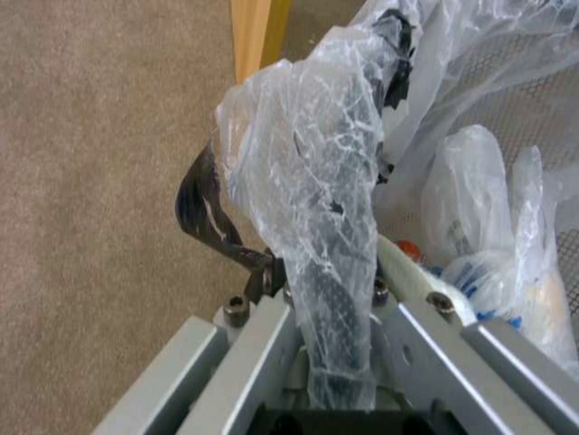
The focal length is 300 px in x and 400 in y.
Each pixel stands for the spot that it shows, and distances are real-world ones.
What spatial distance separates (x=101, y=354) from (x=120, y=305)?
0.053 m

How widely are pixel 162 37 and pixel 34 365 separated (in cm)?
48.7

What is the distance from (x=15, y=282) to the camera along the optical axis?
1.298 feet

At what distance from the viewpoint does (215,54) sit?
61.9 cm

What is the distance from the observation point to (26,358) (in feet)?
1.215

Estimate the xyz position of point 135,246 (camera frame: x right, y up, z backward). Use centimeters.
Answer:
(-23.5, -3.1, -45.0)

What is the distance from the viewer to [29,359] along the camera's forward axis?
37.1 cm

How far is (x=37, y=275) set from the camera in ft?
1.327

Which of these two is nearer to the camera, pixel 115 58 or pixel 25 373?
pixel 25 373

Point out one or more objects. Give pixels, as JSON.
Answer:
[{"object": "liner", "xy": [314, 157]}]

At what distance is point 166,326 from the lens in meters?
0.427

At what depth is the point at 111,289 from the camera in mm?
423

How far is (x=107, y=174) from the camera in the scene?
478 mm

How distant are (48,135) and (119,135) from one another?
104 mm

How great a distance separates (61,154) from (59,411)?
293 millimetres

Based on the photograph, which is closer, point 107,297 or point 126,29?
point 107,297

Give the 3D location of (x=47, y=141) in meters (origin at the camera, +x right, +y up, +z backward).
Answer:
(-0.392, 0.095, -0.474)

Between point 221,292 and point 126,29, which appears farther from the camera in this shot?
point 126,29
